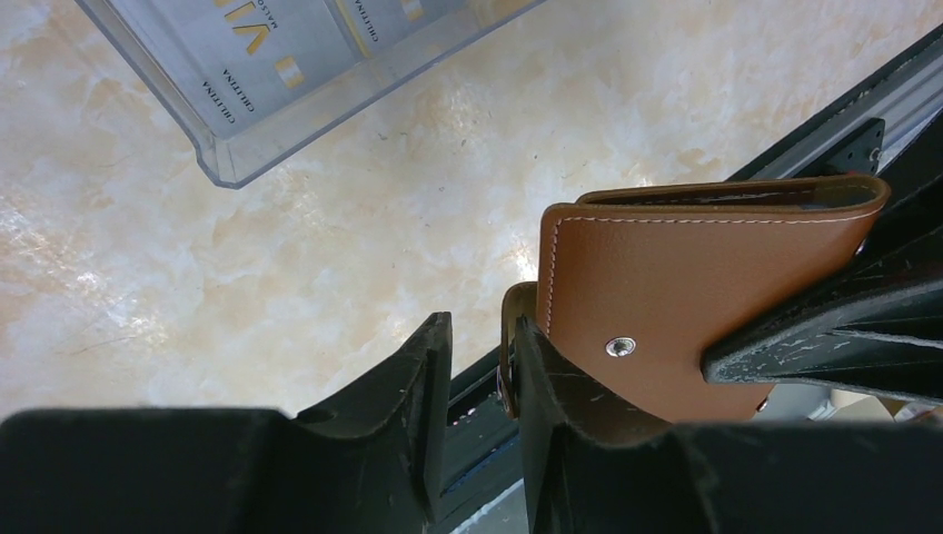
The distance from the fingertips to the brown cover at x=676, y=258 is 0.062 m.
